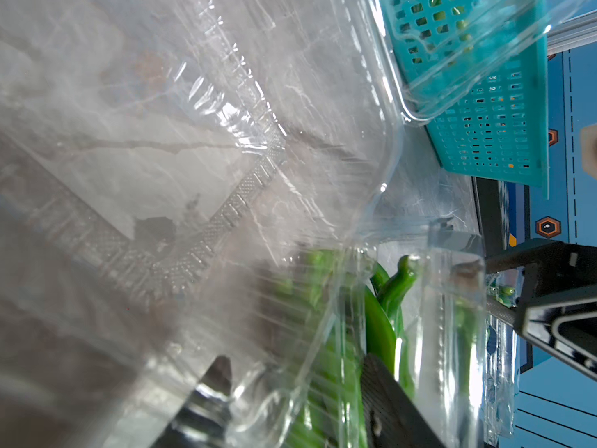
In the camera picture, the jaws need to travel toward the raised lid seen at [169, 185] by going up.
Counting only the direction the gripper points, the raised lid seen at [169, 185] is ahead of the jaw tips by 35 millimetres.
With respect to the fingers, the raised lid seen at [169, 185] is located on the left.
